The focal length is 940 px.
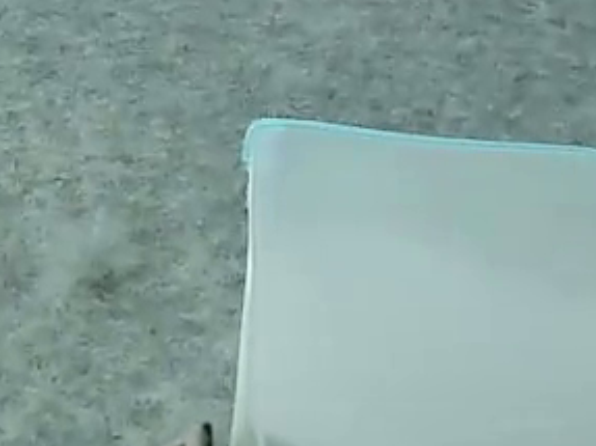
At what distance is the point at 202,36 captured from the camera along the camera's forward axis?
0.301m

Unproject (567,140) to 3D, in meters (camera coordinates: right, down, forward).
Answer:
(0.079, -0.024, 0.274)

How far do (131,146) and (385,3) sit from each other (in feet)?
0.320

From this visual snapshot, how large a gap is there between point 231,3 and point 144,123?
0.057 metres

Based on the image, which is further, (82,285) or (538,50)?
(538,50)

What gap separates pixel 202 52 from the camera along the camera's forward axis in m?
0.296

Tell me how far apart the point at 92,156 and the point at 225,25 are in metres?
0.065

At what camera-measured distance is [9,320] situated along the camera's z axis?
0.239 metres

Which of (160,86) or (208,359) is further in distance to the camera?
(160,86)

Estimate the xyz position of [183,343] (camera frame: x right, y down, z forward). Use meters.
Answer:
(-0.029, 0.030, 0.235)

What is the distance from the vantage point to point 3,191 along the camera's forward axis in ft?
0.866

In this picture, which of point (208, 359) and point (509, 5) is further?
point (509, 5)

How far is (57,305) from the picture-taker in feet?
0.792

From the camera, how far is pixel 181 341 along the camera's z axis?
0.771 feet

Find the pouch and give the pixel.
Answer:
(526, 343)

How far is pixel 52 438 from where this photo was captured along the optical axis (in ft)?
0.721

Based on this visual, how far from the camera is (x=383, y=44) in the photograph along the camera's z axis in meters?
0.299

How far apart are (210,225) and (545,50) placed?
121 millimetres
